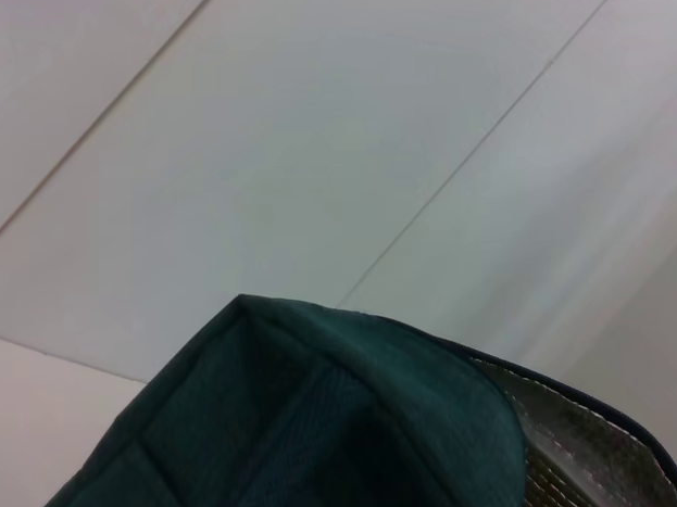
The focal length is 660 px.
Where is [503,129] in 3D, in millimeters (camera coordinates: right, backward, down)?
(180, -727, -135)

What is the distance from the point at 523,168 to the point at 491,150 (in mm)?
98

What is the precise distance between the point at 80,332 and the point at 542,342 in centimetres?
103.9

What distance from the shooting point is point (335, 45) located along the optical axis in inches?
19.34

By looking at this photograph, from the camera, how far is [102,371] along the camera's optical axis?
0.536 m

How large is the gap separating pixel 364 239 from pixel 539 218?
1.227 feet

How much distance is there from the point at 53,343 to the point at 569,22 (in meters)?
0.572

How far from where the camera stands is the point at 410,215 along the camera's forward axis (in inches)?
27.74

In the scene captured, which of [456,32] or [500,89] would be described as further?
[500,89]

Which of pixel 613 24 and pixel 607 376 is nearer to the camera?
pixel 613 24

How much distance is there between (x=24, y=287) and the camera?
1.437ft

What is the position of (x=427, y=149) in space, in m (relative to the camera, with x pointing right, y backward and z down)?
(0.087, -0.651, -0.102)

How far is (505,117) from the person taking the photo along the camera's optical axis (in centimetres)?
71.5

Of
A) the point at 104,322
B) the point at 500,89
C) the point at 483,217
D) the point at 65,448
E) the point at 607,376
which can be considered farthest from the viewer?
the point at 607,376

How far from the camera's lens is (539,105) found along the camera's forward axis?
2.458 feet

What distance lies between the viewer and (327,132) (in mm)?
542

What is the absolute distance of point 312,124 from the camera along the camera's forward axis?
0.525 meters

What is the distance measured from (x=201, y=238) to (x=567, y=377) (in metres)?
1.322

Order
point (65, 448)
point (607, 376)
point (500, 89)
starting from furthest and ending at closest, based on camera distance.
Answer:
point (607, 376)
point (500, 89)
point (65, 448)

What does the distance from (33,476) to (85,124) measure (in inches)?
8.15

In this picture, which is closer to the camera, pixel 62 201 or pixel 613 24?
pixel 62 201

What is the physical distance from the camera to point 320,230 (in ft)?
2.015

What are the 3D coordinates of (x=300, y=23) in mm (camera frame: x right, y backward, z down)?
(-26, -459, -158)
